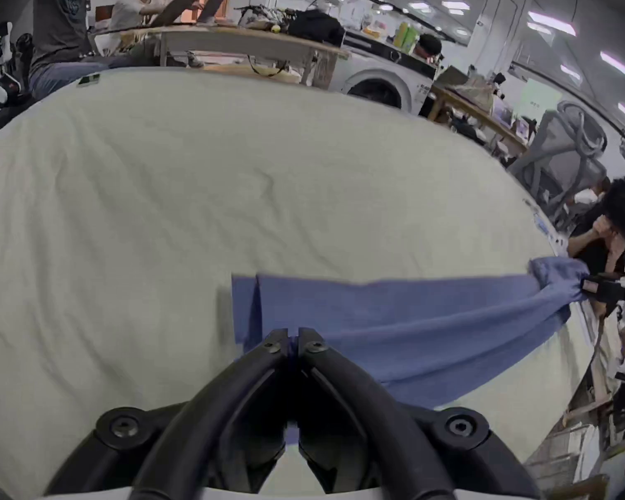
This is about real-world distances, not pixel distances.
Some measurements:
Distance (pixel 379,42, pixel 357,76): 22.9 cm.
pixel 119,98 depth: 34.5 cm.
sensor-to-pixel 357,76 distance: 99.7 cm.
